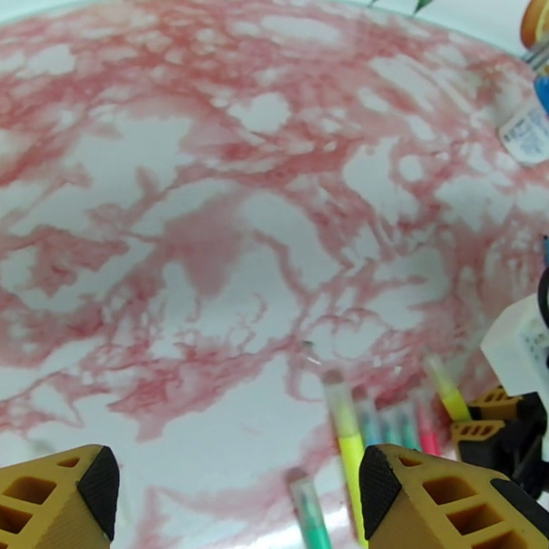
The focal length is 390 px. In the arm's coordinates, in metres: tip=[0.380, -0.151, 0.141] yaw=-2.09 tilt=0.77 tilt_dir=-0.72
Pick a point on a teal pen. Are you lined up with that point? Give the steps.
Teal pen: pixel (303, 492)
Spot straight below the gripper: (199, 419)
Gap right in the image ≈ 0.065 m
Gap up in the image ≈ -0.051 m
Image right, in the arm's axes = (cos(yaw), sin(yaw)) = (cos(-2.09), sin(-2.09)) = (-0.496, -0.868)
Image up, in the arm's axes = (-sin(yaw), cos(yaw)) = (0.868, -0.496)
Move = gap right * image right + gap up * image up = 0.065 * (-0.496, -0.868) + (-0.051) * (0.868, -0.496) = (-0.077, -0.031) m
Target = tip + move = (0.380, -0.151) + (-0.077, -0.031) = (0.303, -0.182) m
Length of the move = sqrt((-0.077)^2 + (-0.031)^2) = 0.083 m
Lined up (within 0.02 m)? 0.083 >= 0.02, so no
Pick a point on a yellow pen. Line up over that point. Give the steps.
Yellow pen: pixel (339, 397)
Spot straight below the gripper: (199, 419)
Gap right in the image ≈ 0.089 m
Gap up in the image ≈ 0.011 m
Image right, in the arm's axes = (cos(yaw), sin(yaw)) = (cos(-2.09), sin(-2.09)) = (-0.496, -0.868)
Image up, in the arm's axes = (-sin(yaw), cos(yaw)) = (0.868, -0.496)
Move = gap right * image right + gap up * image up = 0.089 * (-0.496, -0.868) + 0.011 * (0.868, -0.496) = (-0.035, -0.083) m
Target = tip + move = (0.380, -0.151) + (-0.035, -0.083) = (0.345, -0.234) m
Length of the move = sqrt((-0.035)^2 + (-0.083)^2) = 0.090 m
Lined up to begin with (within 0.02 m)? 0.090 >= 0.02, so no
